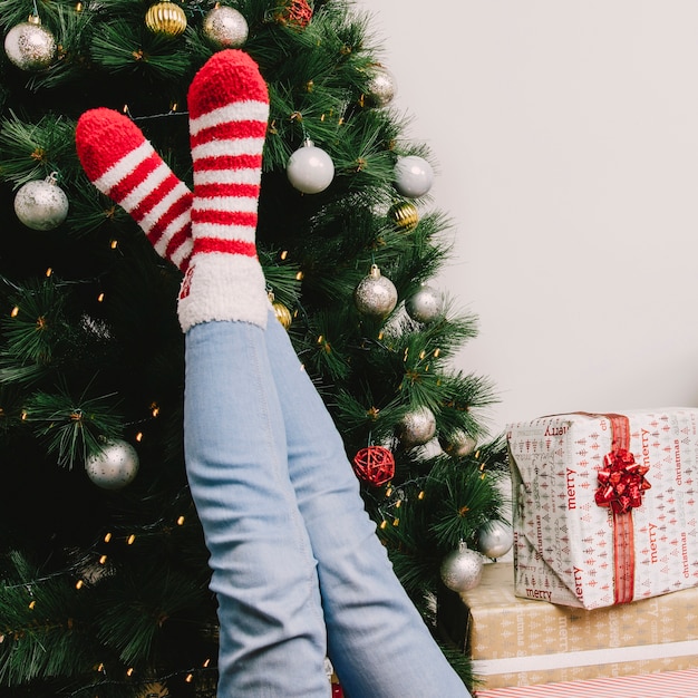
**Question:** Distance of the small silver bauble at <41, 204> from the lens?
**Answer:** 1.16 m

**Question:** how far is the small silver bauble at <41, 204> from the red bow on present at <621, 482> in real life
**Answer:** 0.78 m

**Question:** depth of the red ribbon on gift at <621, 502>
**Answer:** 1.32 m

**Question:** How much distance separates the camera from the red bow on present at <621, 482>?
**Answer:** 1.32 m

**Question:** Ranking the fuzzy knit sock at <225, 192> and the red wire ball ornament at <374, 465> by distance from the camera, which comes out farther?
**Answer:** the red wire ball ornament

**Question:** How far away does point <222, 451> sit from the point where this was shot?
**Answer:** 1.03 m

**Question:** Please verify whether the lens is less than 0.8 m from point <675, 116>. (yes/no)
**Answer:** no

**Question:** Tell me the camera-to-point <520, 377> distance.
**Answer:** 1.74 m

